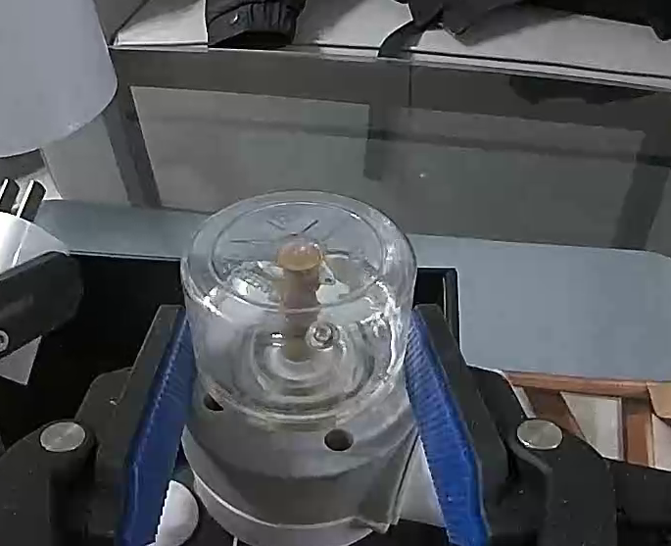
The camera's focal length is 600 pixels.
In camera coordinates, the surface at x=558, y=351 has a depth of 10.0in.
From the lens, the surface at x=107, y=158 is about 15.0in away.
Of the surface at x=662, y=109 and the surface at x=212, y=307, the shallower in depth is the surface at x=212, y=307.
